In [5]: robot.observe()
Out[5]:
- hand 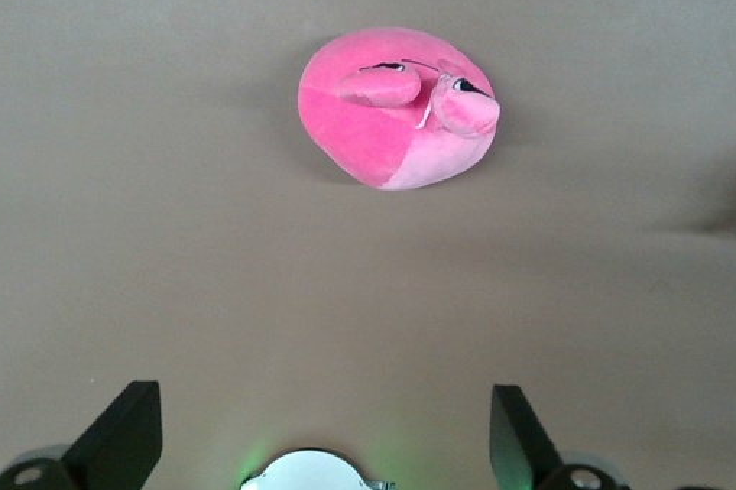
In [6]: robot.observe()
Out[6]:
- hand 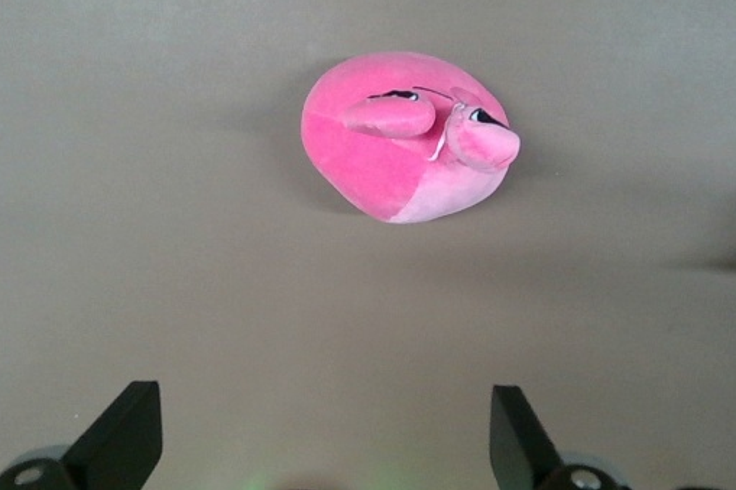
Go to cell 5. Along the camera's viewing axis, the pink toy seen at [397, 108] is 44 cm out.
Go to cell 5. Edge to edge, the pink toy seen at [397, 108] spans 17 cm.
